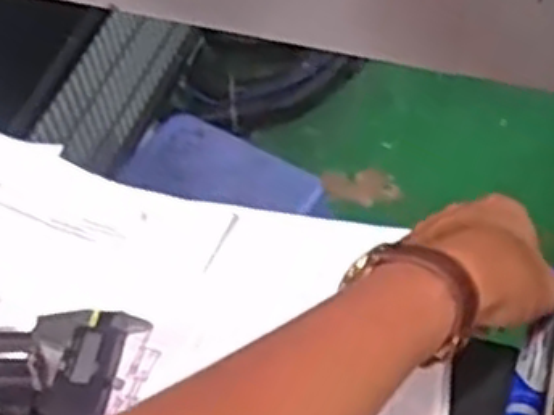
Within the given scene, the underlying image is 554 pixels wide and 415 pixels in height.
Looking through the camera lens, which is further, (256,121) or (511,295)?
(256,121)

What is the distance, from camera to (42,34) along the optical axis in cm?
155.2

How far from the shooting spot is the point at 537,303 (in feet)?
1.639

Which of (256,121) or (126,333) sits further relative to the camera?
(256,121)

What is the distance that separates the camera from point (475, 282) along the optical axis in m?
0.465

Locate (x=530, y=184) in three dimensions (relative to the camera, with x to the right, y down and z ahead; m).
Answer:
(0.531, -0.050, 2.063)

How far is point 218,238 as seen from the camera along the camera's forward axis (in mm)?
627

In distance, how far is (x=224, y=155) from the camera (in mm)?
1490

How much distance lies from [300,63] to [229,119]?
19.6 centimetres

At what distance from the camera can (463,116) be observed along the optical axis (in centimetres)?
211.7

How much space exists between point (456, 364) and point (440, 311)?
13.8cm

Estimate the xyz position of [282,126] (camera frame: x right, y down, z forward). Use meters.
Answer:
(0.015, -0.174, 2.194)

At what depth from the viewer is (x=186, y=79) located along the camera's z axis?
7.159 feet

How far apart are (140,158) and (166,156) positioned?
6.0 cm

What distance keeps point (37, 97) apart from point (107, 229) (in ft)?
3.420

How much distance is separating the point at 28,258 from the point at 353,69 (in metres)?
1.640

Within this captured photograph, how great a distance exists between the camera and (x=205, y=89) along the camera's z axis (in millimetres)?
2203

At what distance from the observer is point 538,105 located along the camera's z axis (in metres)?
2.035

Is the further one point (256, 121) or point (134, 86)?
point (256, 121)

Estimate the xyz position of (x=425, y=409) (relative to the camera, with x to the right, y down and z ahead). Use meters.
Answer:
(0.084, 0.115, 0.559)

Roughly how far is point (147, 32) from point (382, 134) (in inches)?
21.77

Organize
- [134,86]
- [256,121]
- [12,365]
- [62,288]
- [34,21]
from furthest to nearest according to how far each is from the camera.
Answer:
[256,121] > [134,86] > [34,21] > [62,288] > [12,365]

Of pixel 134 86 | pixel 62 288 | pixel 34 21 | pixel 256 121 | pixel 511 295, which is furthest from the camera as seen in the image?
pixel 256 121
